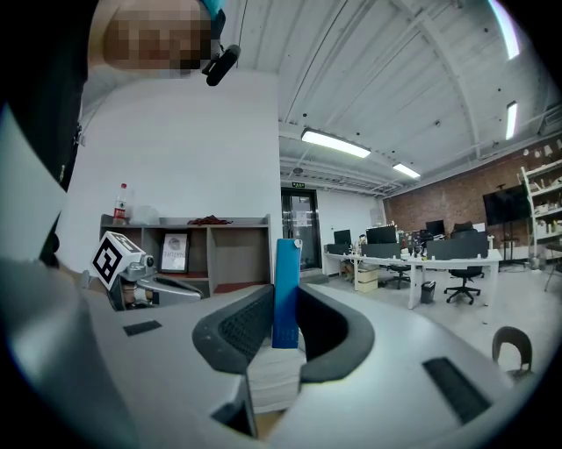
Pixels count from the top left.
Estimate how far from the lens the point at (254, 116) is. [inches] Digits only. 31.9
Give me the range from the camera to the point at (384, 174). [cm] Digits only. 332.8
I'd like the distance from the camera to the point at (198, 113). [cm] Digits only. 69.0
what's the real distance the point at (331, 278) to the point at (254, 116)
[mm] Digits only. 4188
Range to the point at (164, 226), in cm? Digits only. 45.0
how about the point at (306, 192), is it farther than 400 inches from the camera No
